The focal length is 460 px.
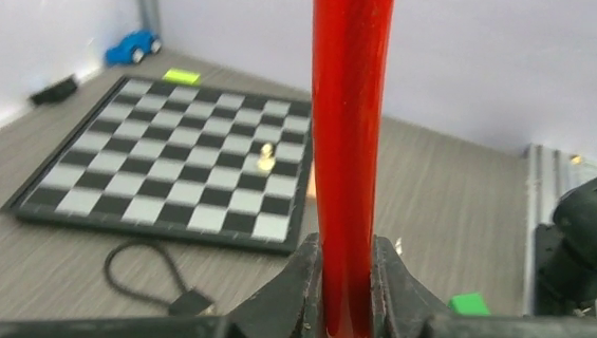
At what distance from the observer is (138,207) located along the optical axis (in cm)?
53.2

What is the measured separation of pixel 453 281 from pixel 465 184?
191 millimetres

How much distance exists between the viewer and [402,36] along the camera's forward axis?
72.2cm

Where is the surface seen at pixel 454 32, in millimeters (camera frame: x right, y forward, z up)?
(240, 684, 210)

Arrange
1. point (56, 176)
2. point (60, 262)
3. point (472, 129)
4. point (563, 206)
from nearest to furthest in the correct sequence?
point (563, 206), point (60, 262), point (56, 176), point (472, 129)

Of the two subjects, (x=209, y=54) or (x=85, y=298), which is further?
(x=209, y=54)

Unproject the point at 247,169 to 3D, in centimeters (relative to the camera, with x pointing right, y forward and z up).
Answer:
(-6.3, 59.8, -0.1)

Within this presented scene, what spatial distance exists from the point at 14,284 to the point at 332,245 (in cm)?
47.2

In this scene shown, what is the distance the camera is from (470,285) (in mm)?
497

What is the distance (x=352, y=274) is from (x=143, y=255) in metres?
0.44

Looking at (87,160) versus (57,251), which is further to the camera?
(87,160)

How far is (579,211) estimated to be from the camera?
417 millimetres

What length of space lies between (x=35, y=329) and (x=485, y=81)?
0.76 meters

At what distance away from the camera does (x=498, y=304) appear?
1.567ft

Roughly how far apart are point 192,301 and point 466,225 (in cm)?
34.8

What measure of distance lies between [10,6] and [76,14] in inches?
4.32

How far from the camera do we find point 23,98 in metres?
0.71

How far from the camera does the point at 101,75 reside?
2.600 feet

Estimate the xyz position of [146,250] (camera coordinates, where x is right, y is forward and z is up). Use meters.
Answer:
(-0.162, 0.510, -0.089)

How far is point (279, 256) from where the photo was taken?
0.51 meters

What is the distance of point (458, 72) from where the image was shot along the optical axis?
0.71 meters

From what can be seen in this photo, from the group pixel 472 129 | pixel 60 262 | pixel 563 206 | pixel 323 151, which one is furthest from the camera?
pixel 472 129
